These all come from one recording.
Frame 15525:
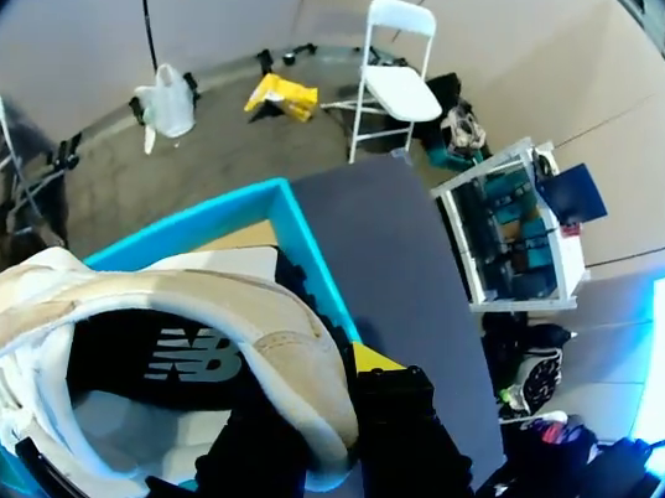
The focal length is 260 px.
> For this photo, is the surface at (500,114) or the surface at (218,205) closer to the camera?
The surface at (218,205)
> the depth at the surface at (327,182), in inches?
17.7 inches
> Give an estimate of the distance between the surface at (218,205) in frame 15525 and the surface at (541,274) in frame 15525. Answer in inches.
53.5 inches
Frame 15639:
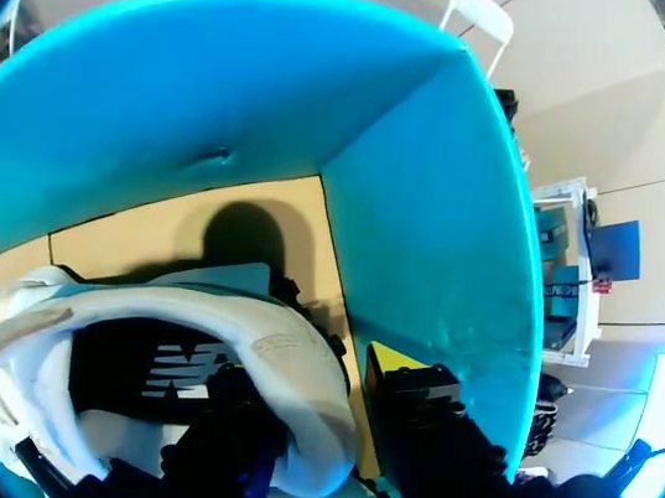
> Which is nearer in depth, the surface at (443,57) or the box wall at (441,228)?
The surface at (443,57)
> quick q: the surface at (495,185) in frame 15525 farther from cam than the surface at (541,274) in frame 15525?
Yes
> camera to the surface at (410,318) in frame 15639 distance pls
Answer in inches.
4.7 inches
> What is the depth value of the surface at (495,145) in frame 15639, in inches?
2.4 inches
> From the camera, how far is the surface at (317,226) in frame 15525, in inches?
16.9 inches
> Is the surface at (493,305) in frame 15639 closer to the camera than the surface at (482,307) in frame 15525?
Yes
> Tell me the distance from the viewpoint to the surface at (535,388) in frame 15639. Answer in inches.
2.4 inches
